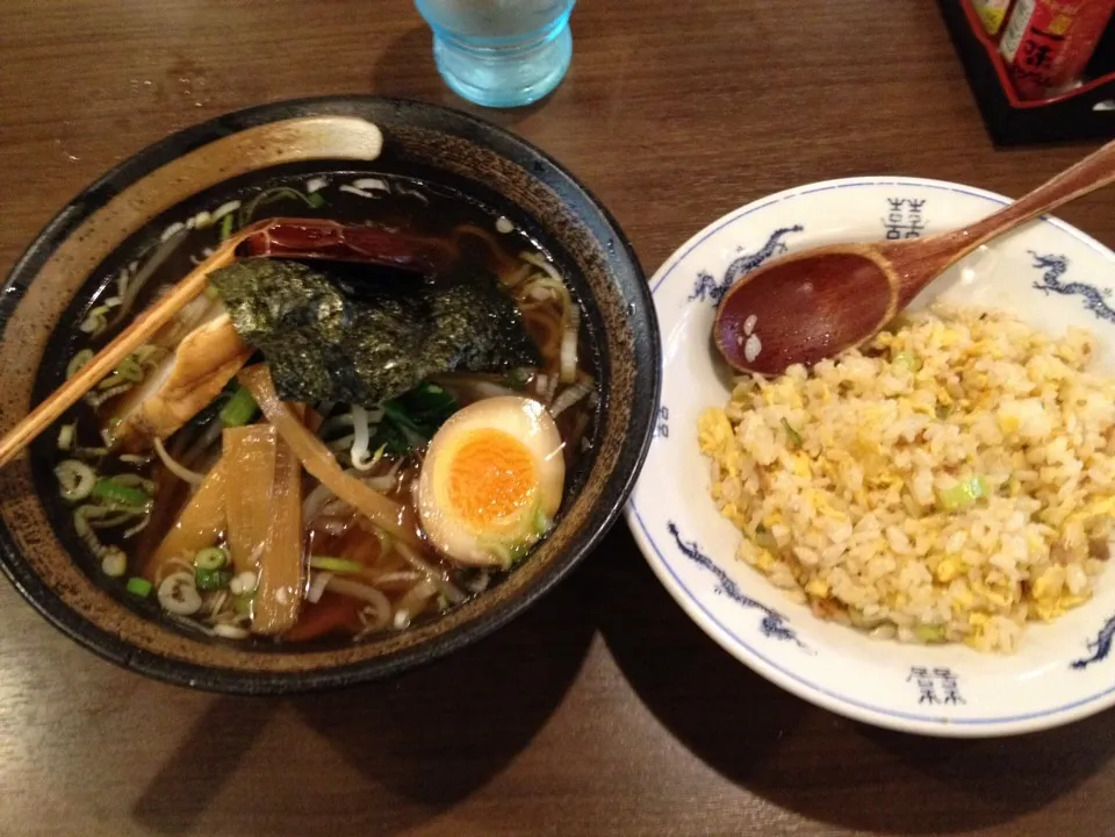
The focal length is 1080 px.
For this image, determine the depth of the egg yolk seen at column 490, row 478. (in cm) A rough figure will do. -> 32 centimeters
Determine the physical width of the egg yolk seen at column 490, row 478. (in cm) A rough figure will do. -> 3 centimeters
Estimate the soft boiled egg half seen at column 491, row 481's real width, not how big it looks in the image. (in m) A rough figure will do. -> 0.04 meters
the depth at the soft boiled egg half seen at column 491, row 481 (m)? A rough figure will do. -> 0.32 meters
